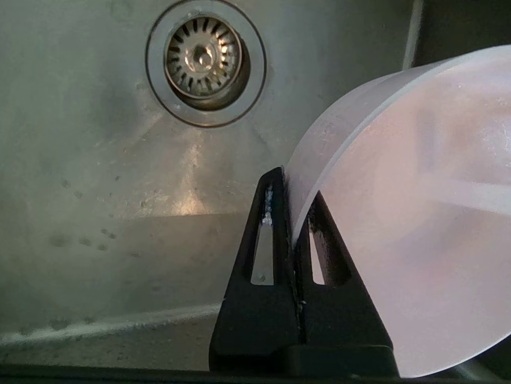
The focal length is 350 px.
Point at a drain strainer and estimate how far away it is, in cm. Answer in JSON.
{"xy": [205, 67], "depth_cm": 33.8}
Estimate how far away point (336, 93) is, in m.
0.398
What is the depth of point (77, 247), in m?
0.334
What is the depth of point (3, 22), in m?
0.275
